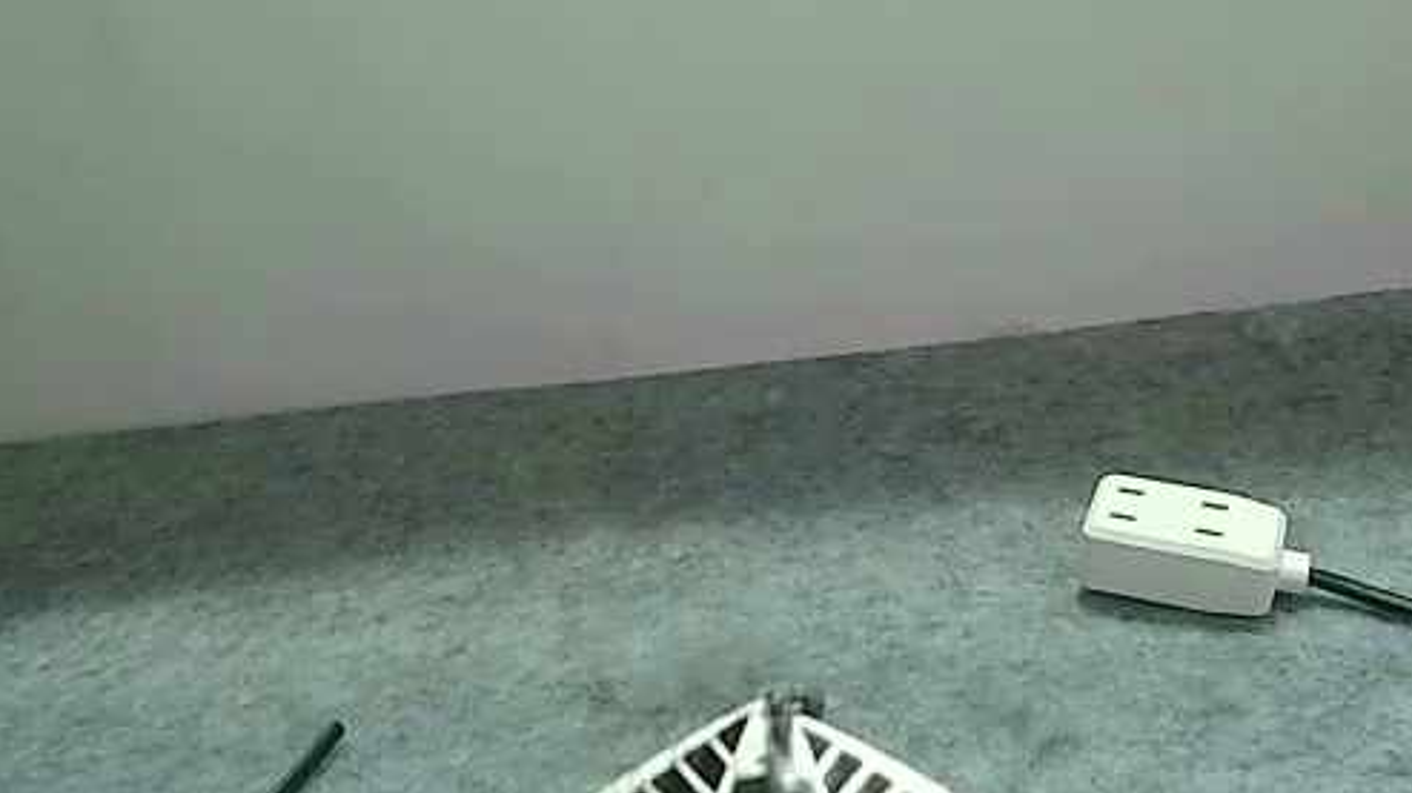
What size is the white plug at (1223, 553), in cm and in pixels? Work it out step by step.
Physical size ~ 5.7 cm
Edges: (1083, 528), (1308, 569)
Size in the image = sqrt((1308 - 1083)**2 + (569 - 528)**2) = 229 px
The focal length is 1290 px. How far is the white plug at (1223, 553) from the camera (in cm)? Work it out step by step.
Distance from the camera = focal length * physical size / size in the image = 1290 * 5.7 / 229 = 32.1 cm
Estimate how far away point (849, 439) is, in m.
0.42
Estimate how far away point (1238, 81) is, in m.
0.42
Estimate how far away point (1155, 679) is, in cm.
31.3
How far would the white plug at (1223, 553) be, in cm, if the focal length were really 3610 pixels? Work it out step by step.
Distance from the camera = focal length * physical size / size in the image = 3610 * 5.7 / 229 = 89.9 cm
